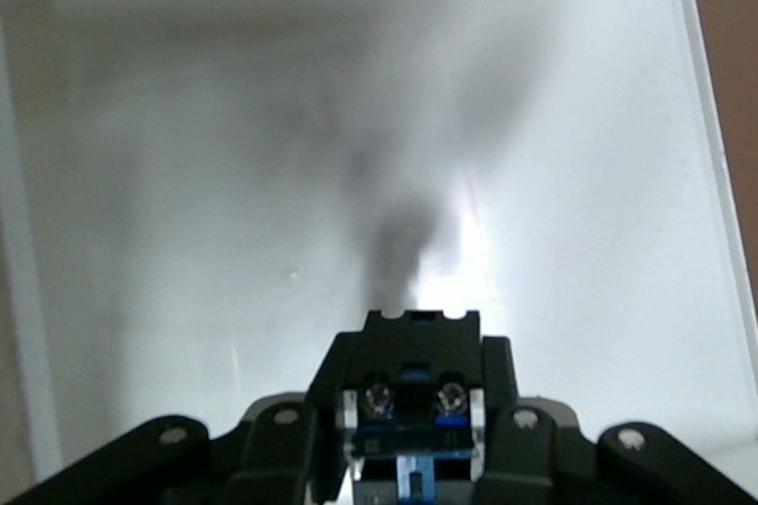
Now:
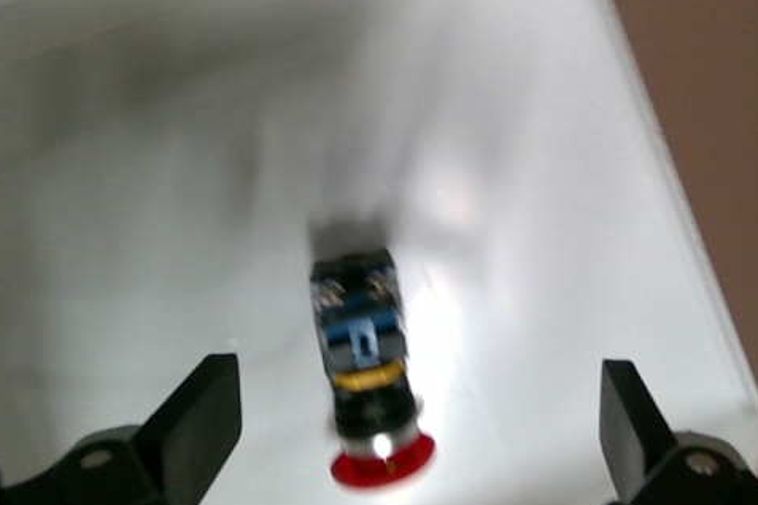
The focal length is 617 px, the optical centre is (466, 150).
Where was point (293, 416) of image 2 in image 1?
hidden
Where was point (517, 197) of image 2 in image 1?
[578, 191]
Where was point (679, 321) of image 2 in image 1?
[708, 339]
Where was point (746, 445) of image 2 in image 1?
[752, 470]
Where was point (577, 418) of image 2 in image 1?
[596, 412]
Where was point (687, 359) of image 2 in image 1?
[709, 377]
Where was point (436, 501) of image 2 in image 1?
hidden
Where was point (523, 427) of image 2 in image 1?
hidden
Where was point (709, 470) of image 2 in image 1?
on the gripper
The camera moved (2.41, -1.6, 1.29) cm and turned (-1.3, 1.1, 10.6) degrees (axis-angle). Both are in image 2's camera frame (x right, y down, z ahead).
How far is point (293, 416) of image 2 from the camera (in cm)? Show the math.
Same point in image 1: hidden, so can't triangulate
Estimated depth ≈ 24.1 cm
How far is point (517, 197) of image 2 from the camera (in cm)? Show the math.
Same point in image 1: (578, 191)
Lens distortion: small
With the camera's turn undone = (578, 191) rotated by (1.3, -1.1, -10.6) degrees = (570, 157)
Parallax in x = 570 - 517 = 53 px
Pixels from centre = 570 - 466 = 104 px
Depth = (focal length × move right - pixels from centre × move ahead) / parallax = (617 × 2.41 - 104 × 1.29) / 53 = (1486.97 - 134.16) / 53 = 1352.81 / 53 = 25.5 cm
